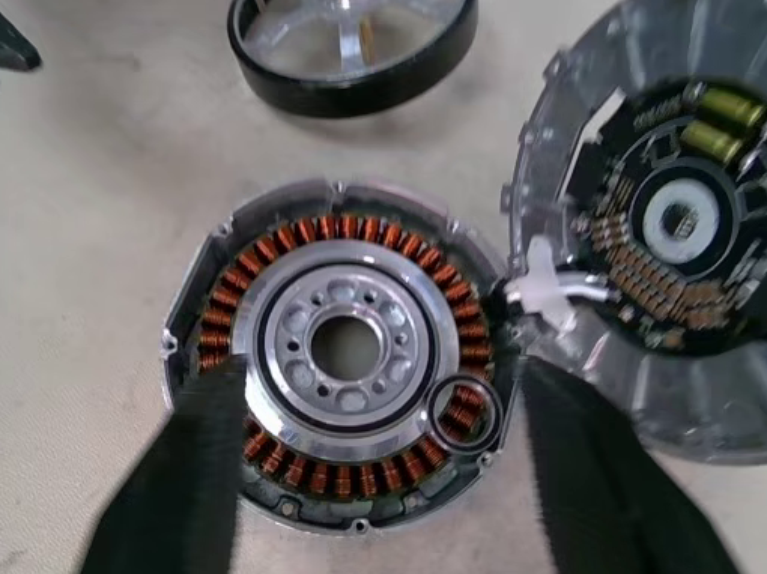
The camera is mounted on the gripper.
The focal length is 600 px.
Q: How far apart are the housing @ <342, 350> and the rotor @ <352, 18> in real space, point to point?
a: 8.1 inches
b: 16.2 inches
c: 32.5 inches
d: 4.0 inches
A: d
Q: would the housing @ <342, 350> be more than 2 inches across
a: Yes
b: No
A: a
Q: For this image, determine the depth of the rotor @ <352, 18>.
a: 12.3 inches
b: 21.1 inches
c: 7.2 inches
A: c
